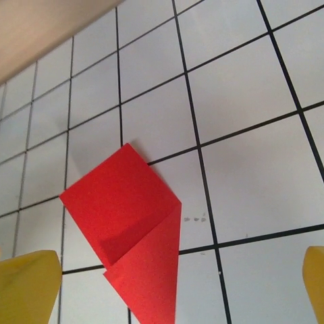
* **end effector to the paper seen at (127, 210) axial:** 16.0 cm
* **the paper seen at (127, 210) left-right offset:** left 5.1 cm
